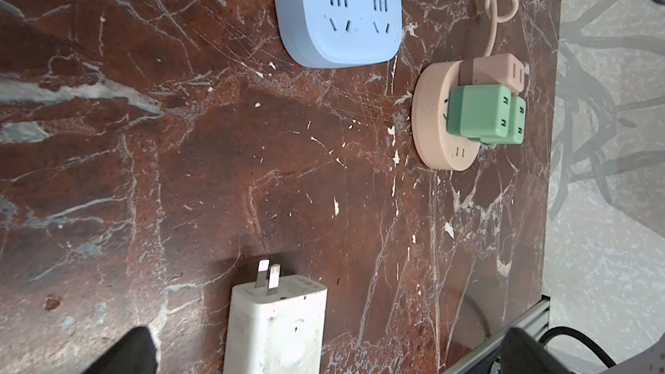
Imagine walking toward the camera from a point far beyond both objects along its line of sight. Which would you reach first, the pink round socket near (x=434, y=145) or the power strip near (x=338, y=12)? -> The pink round socket
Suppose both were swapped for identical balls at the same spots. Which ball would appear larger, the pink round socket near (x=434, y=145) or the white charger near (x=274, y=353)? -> The white charger
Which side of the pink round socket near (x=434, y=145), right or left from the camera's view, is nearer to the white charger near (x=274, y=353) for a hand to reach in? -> Left
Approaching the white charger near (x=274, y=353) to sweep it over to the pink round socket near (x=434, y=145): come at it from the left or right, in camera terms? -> Left
